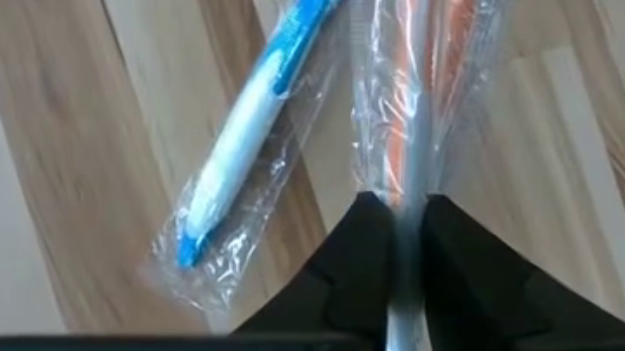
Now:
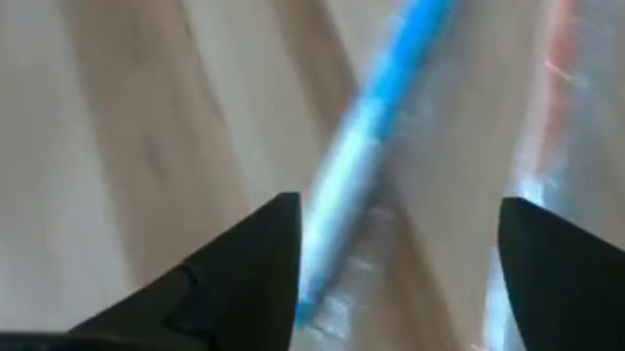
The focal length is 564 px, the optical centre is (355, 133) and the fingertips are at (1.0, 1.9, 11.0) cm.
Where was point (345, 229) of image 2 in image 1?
[239, 178]
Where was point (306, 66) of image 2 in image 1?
[214, 13]
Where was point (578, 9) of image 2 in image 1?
out of view
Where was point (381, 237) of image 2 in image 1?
[272, 183]
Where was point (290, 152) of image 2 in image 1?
[192, 95]
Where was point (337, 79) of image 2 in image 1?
[245, 28]
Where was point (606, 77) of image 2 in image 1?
[495, 50]
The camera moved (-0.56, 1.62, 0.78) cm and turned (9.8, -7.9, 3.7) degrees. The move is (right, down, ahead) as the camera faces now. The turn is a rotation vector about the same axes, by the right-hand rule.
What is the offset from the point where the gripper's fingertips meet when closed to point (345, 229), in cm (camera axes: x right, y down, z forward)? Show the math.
Same point in image 1: (239, 178)
Lens distortion: small
With the camera's turn undone = (239, 178) rotated by (-9.8, 7.9, -3.7) degrees = (323, 281)
Parallax in y = 281 − 229 = 52 px
Pixels from centre = 281 − 133 = 148 px
Depth = (focal length × move down − pixels from centre × move ahead) ÷ parallax = (564 × 1.62 − 148 × 0.78) ÷ 52 = (913.68 − 115.44) ÷ 52 = 798.24 ÷ 52 = 15.4 cm
Right of the camera = (x − centre x) × depth ÷ focal length = (345 − 355) × 15.4 ÷ 564 = -0.3 cm
Down from the camera = (y − centre y) × depth ÷ focal length = (229 − 133) × 15.4 ÷ 564 = 2.6 cm
From the fingertips = (right, down, depth) − fingertips = (-0.3, 2.6, 15.4) − (1.0, 1.9, 11.0) = (-1.3, 0.7, 4.4) cm
Between the fingers? no
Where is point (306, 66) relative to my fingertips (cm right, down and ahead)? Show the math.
Same point in image 1: (214, 13)
Lens distortion: small
With the camera's turn undone = (214, 13) rotated by (-9.8, 7.9, -3.7) degrees = (292, 119)
Parallax in y = 119 − 66 = 53 px
Pixels from centre = 119 − 133 = -14 px
Depth = (focal length × move down − pixels from centre × move ahead) ÷ parallax = (564 × 1.62 − (-14) × 0.78) ÷ 53 = (913.68 − (-10.92)) ÷ 53 = 924.6 ÷ 53 = 17.4 cm
Right of the camera = (x − centre x) × depth ÷ focal length = (306 − 355) × 17.4 ÷ 564 = -1.5 cm
Down from the camera = (y − centre y) × depth ÷ focal length = (66 − 133) × 17.4 ÷ 564 = -2.1 cm
From the fingertips = (right, down, depth) − fingertips = (-1.5, -2.1, 17.4) − (1.0, 1.9, 11.0) = (-2.5, -4.0, 6.4) cm
Between the fingers? no
